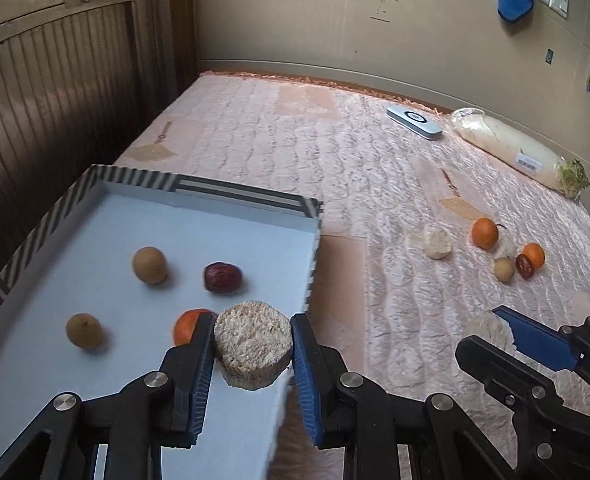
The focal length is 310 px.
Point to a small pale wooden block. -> I can't answer that: there isn't a small pale wooden block in the photo.
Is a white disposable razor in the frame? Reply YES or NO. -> NO
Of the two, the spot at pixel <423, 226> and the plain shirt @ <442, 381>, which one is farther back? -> I don't see the plain shirt anywhere in the frame.
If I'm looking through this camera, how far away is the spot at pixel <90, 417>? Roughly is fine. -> 6cm
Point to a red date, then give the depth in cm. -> <222, 278>, 20cm
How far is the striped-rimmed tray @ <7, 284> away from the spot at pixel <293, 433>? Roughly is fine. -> 23cm
